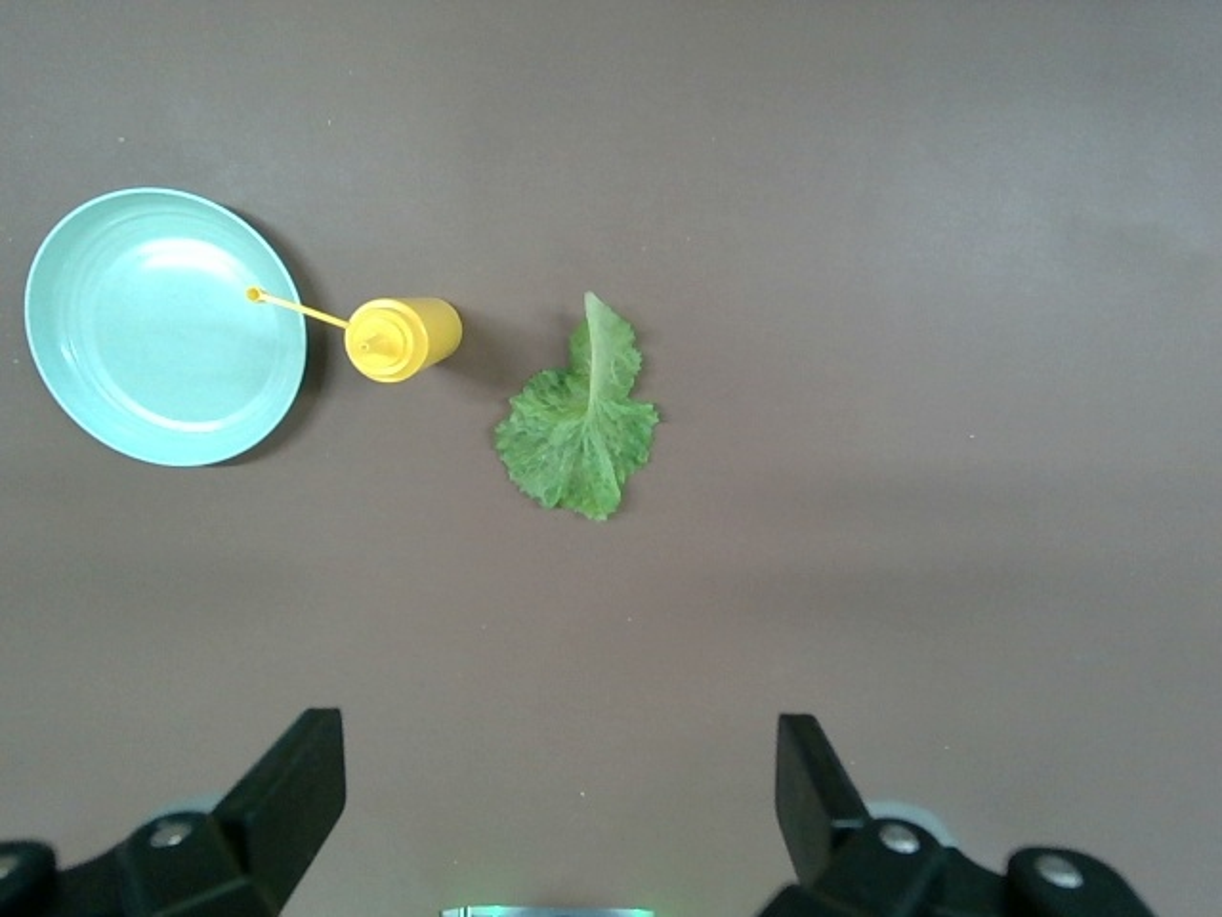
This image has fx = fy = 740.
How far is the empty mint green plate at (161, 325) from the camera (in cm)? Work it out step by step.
Physical span ≈ 19.9 cm
Opposite edges: (73, 419), (258, 234)
Apparent span = sqrt((258 - 73)^2 + (419 - 234)^2) = 262 px
Depth = focal length * physical span / apparent span = 740 * 19.9 / 262 = 56.2 cm
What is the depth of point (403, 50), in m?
0.521
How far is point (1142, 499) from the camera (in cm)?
61.1
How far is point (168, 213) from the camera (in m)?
0.524
